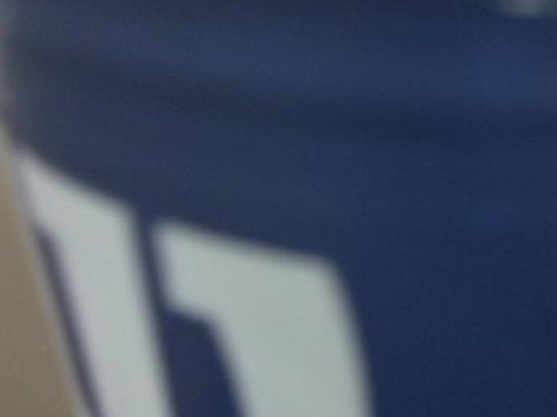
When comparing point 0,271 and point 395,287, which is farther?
point 0,271

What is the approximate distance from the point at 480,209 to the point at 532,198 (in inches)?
0.56

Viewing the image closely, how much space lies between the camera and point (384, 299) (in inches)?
6.15

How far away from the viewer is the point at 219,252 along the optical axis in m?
0.172

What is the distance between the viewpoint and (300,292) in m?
0.161

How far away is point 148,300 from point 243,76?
0.061 meters

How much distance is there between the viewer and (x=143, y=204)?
0.640 ft

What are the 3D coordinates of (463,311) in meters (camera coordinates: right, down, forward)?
(0.040, 0.022, 0.157)

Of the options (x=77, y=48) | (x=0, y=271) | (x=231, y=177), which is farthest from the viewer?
(x=0, y=271)

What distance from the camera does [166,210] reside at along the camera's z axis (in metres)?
0.186

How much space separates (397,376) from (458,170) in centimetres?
4.9

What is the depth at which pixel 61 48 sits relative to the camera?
25.2 cm

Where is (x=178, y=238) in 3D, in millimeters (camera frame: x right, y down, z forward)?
(-23, 7, 181)

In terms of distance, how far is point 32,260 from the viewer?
1.250 feet

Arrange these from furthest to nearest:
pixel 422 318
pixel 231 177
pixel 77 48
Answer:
pixel 77 48 > pixel 231 177 > pixel 422 318

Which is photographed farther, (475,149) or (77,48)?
(77,48)

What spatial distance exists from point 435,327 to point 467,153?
42mm

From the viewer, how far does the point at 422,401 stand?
15.3cm

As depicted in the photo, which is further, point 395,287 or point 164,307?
point 164,307

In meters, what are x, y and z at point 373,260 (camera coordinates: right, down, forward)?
(0.020, 0.011, 0.159)

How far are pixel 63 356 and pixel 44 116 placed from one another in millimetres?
106

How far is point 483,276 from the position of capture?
160 millimetres
